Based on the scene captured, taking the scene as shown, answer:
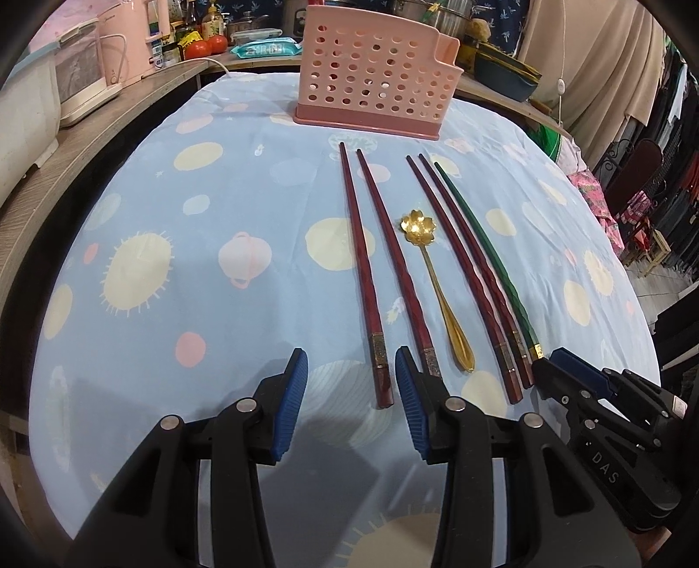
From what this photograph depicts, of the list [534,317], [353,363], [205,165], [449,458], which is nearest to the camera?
[449,458]

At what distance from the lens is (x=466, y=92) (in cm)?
52.1

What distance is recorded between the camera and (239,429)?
0.07m

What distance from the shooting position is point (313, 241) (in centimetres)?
17.5

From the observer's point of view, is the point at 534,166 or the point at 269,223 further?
the point at 534,166

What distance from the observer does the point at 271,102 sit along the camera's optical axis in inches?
11.53

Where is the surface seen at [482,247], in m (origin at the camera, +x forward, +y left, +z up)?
(0.199, -0.107, 0.030)

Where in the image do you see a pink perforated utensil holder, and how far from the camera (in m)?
(371, 74), 0.220 m

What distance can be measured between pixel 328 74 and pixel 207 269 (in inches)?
9.12

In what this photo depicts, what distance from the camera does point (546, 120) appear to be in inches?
22.00

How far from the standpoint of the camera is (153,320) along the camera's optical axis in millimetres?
127

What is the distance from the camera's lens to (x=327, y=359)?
0.443 ft

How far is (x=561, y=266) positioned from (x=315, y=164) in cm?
25.4

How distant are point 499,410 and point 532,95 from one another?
1353 millimetres

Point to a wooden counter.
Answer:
(88,130)

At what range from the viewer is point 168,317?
13.0 cm

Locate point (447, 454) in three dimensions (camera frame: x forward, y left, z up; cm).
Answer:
(6.4, -2.9, -5.1)

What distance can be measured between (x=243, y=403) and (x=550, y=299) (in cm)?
22.9

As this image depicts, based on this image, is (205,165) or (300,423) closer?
(300,423)

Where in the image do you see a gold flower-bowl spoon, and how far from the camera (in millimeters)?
(437, 279), 173 millimeters
